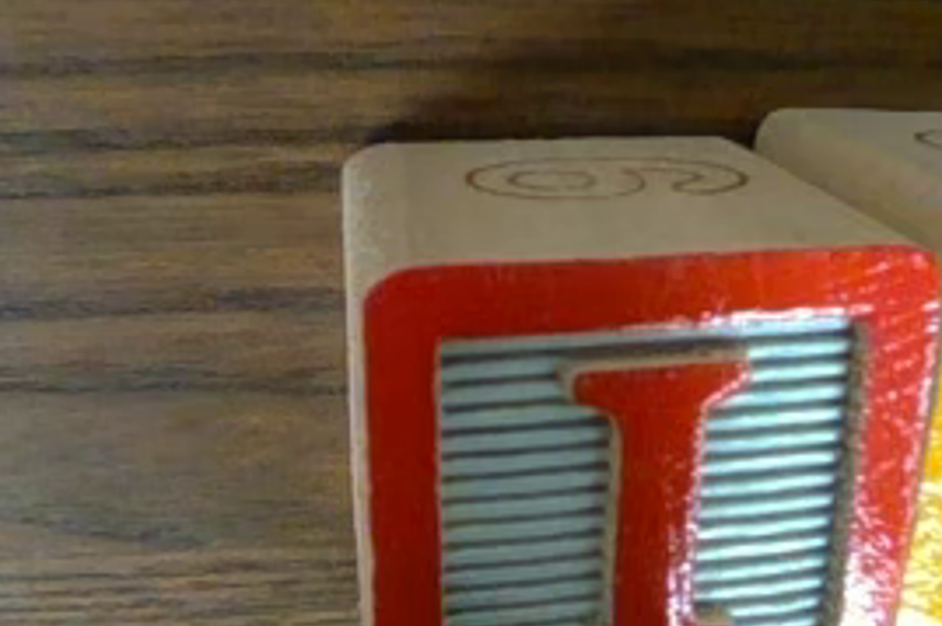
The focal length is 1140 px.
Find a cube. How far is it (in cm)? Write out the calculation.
Position in the image: (642, 319)
Edge pixels: (354, 467), (917, 446)
Span in pixels = sqrt((917 - 354)**2 + (467 - 446)**2) = 563 px
Actual span ~ 3.0 cm
Depth = focal length * actual span / span in pixels = 1140 * 3.0 / 563 = 6.1 cm
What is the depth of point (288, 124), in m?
0.080
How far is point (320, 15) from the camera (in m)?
0.079
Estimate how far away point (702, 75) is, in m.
0.085
